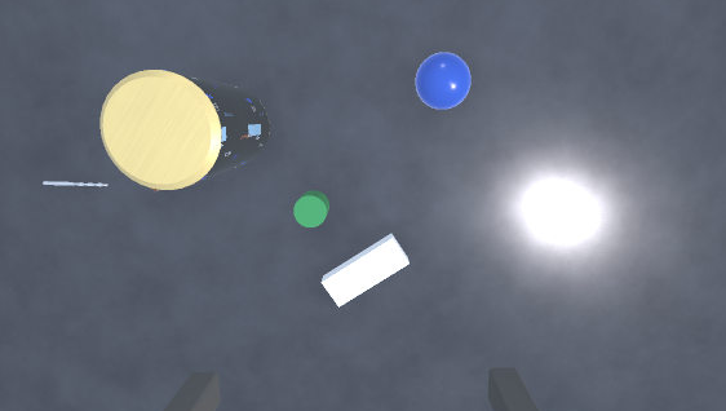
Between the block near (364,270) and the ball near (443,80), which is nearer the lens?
The ball.

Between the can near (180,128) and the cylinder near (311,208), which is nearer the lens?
The can.

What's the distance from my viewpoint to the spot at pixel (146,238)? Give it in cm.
About 37.2 cm.

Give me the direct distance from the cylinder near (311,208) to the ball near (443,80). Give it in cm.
About 14.3 cm.

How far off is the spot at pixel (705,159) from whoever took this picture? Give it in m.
About 0.348 m.

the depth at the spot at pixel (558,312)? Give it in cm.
About 38.1 cm.

